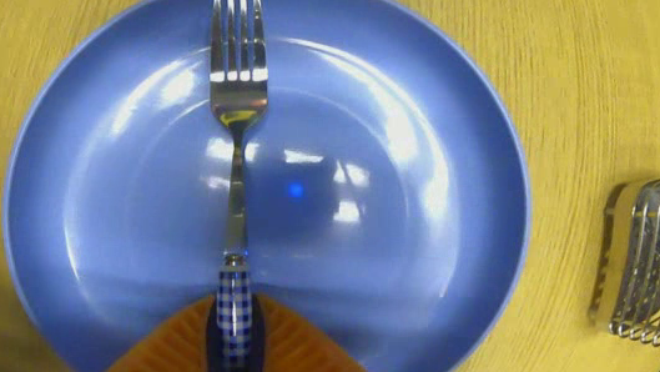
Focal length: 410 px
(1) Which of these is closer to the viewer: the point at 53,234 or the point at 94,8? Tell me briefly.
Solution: Going with the point at 53,234.
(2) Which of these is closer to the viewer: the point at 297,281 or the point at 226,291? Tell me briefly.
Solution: Going with the point at 226,291.
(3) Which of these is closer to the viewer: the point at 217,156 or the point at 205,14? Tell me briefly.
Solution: Going with the point at 205,14.
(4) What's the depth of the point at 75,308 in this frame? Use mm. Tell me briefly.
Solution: 138 millimetres.
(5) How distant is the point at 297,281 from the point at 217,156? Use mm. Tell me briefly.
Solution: That's roughly 68 millimetres.
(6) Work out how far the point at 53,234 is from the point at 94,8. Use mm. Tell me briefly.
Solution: ~126 millimetres
